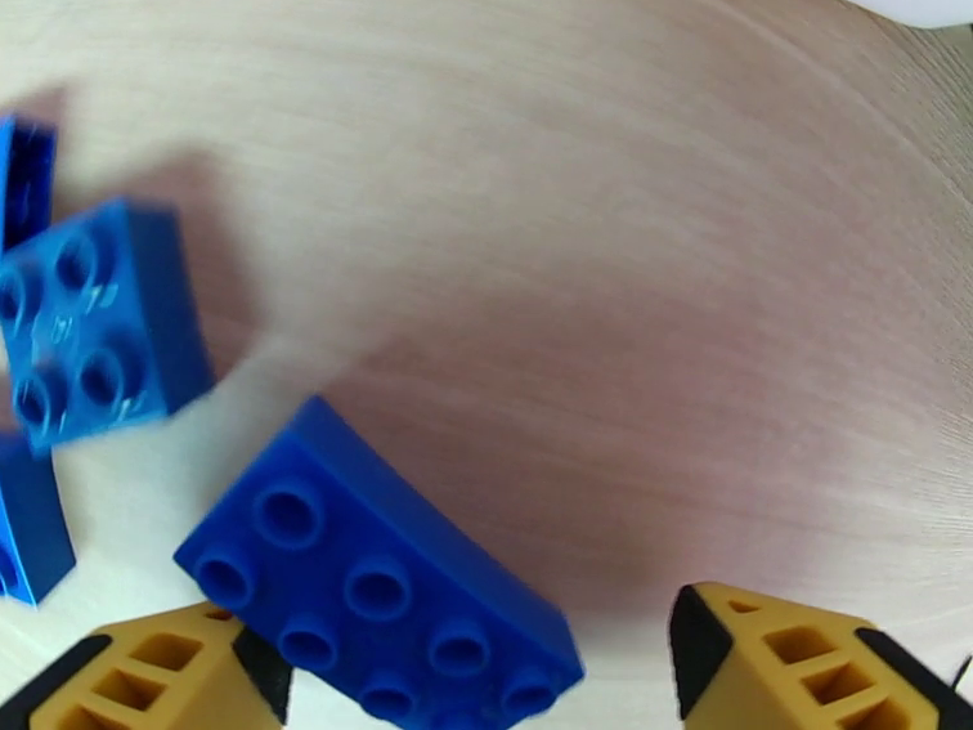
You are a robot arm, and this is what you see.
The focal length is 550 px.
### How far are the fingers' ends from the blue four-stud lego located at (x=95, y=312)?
Approximately 3.3 in

